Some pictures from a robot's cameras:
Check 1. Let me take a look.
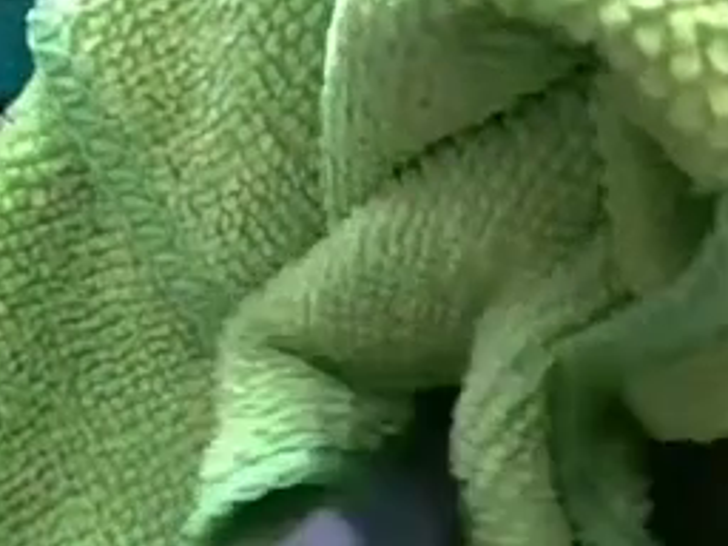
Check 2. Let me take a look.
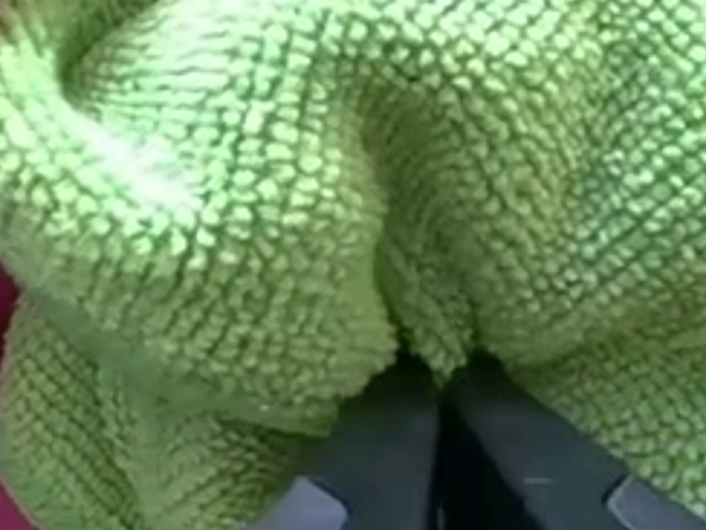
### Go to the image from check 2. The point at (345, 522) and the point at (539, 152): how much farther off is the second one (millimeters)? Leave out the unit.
24

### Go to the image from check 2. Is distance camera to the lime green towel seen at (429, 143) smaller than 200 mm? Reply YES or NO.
YES

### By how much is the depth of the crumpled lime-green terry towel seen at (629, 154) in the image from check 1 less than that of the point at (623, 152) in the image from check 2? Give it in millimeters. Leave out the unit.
23

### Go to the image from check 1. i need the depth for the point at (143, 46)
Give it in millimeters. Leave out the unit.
92

